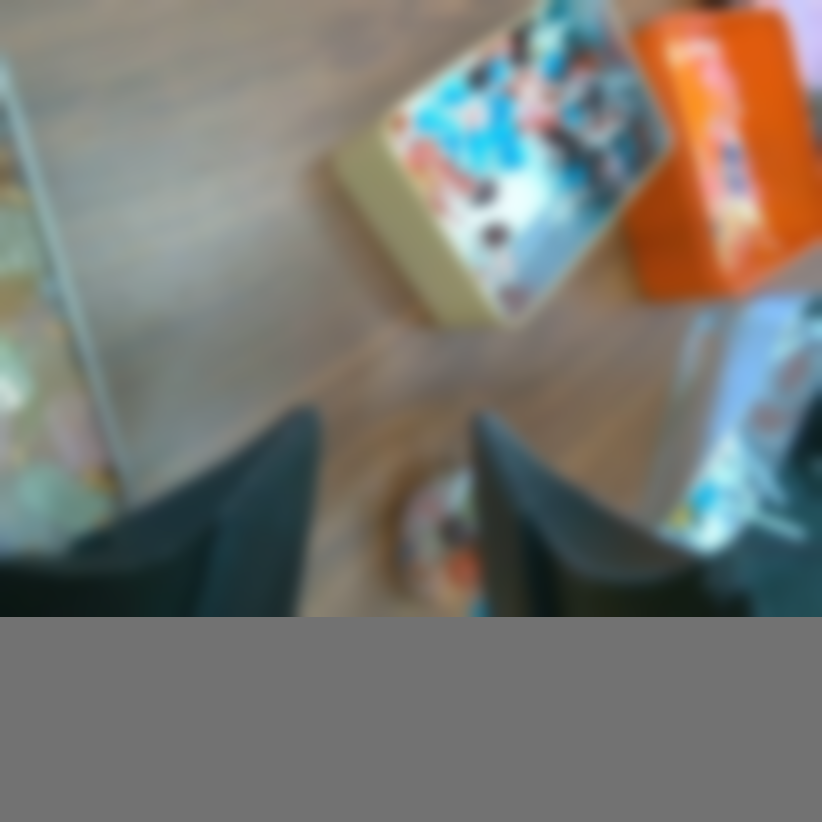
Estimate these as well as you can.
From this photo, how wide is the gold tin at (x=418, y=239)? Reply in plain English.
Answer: About 12.8cm across.
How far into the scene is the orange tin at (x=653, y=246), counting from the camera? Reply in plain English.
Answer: Looks like 41.5cm.
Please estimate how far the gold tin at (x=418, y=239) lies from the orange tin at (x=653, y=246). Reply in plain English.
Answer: About 20.3cm apart.
